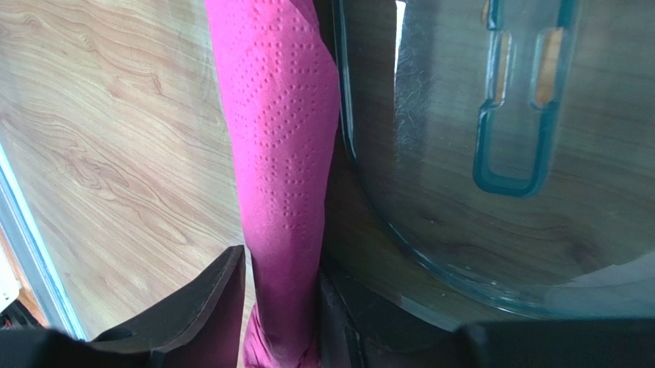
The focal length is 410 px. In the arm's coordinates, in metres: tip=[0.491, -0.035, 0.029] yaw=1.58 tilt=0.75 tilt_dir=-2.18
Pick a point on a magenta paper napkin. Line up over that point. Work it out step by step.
Magenta paper napkin: pixel (282, 123)
Where the gripper would land: (299, 240)
Gap right in the picture ~ 0.022 m (measured parallel to the ground, though from here the point appears left of the landing spot)
Gap up in the picture ~ 0.059 m
Picture right, in the arm's axes = (cos(yaw), sin(yaw)) = (cos(1.58), sin(1.58)) = (-0.009, 1.000)
Picture up, in the arm's axes = (-sin(yaw), cos(yaw)) = (-1.000, -0.009)
Move = gap right * picture right + gap up * picture up = 0.022 * (-0.009, 1.000) + 0.059 * (-1.000, -0.009) = (-0.059, 0.021) m
Goal = tip + move = (0.491, -0.035) + (-0.059, 0.021) = (0.432, -0.014) m
Length of the move = sqrt((-0.059)**2 + 0.021**2) = 0.063 m
Lined up already (within 0.02 m)? 0.063 >= 0.02, so no
